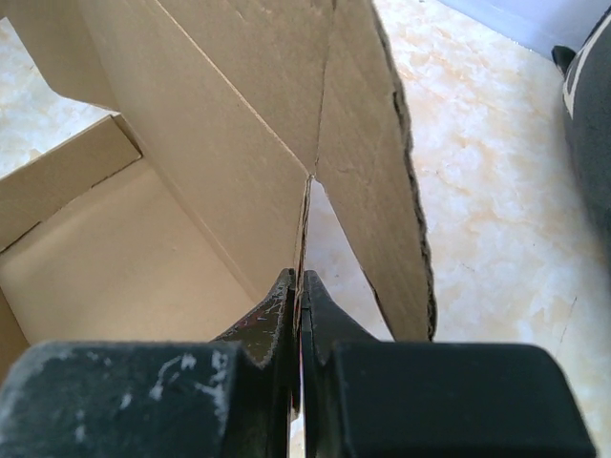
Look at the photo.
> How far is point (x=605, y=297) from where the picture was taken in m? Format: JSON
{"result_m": 0.332}
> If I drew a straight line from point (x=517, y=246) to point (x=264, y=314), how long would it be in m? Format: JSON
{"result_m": 0.329}
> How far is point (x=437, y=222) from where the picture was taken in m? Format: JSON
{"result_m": 0.360}
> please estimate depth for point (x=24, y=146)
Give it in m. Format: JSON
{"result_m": 0.400}
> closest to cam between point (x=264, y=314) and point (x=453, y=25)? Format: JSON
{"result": "point (x=264, y=314)"}
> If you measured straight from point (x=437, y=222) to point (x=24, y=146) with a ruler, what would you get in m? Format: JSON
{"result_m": 0.441}
